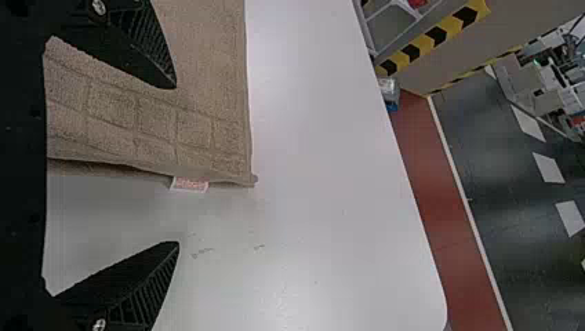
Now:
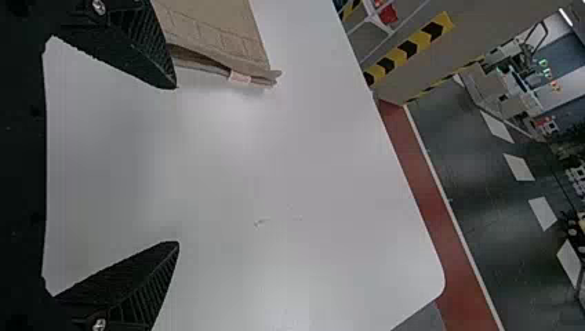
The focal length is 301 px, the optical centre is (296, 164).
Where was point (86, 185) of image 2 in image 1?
out of view
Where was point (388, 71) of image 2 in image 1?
[412, 59]
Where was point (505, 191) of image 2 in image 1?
[531, 192]
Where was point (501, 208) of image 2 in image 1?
[524, 211]
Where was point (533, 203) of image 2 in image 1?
[560, 207]
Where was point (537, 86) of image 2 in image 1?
[578, 81]
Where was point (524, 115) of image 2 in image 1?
[560, 112]
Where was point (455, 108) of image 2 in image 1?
[484, 101]
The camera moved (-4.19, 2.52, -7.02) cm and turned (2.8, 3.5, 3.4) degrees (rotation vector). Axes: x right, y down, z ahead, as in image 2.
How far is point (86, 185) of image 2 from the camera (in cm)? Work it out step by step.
In image 1: out of view, so can't triangulate
Depth ≈ 19.4 cm
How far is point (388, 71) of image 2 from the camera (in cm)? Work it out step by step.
In image 1: (412, 59)
Lens distortion: small
Corrected for the turn = (412, 59) rotated by (-2.8, -3.5, -3.4) degrees = (384, 71)
Disparity in x = 384 - 388 = -4 px, too small to triangulate
Depth ≈ 230.5 cm
